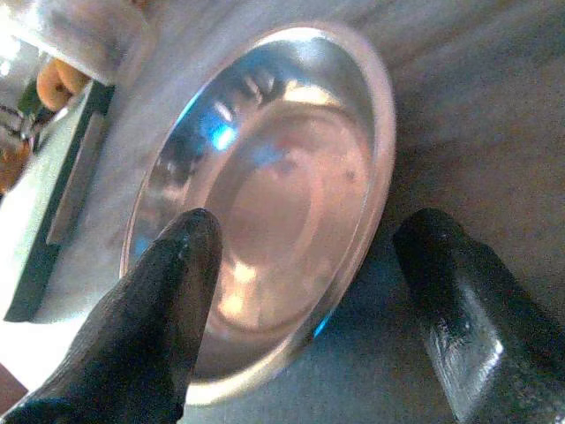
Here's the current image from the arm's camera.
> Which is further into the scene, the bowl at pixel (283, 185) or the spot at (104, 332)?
bowl at pixel (283, 185)
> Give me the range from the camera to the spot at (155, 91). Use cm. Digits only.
30.6
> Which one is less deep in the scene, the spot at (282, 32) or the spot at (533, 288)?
spot at (533, 288)
